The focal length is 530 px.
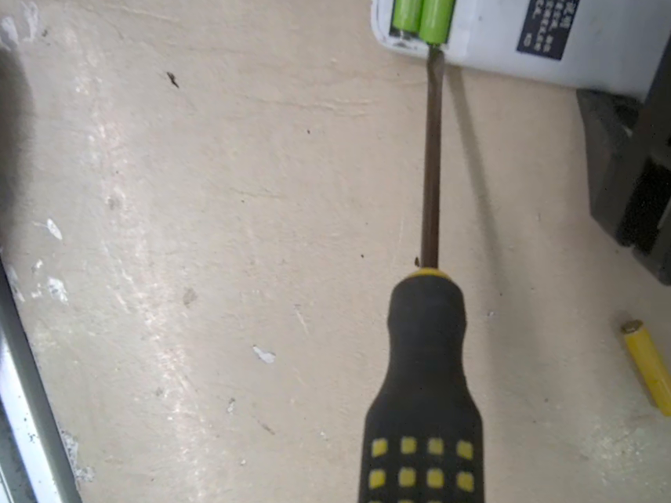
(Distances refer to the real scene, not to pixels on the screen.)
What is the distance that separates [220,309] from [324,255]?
0.045 meters

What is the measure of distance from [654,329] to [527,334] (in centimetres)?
5.9

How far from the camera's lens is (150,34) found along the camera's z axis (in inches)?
8.24

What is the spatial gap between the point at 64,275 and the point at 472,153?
160 millimetres

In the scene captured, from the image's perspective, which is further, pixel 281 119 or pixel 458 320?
pixel 281 119

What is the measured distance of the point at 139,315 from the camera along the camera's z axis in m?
0.216

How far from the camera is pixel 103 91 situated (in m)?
0.211

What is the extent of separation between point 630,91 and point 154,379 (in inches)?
8.24

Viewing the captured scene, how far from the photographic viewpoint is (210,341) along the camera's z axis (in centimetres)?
21.6

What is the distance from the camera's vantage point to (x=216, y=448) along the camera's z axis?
0.219 m

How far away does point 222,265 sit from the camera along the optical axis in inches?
8.44

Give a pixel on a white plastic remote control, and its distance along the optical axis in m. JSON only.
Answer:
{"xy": [625, 24], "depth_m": 0.180}

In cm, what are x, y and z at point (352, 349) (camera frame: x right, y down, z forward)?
(0.8, 3.8, 21.6)

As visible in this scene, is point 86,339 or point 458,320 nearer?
point 458,320

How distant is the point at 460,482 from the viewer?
0.252 ft

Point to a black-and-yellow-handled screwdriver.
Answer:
(426, 455)

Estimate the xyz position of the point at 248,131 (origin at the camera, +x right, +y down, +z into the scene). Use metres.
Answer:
(-0.031, -0.041, 0.211)

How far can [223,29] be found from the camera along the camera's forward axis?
209mm
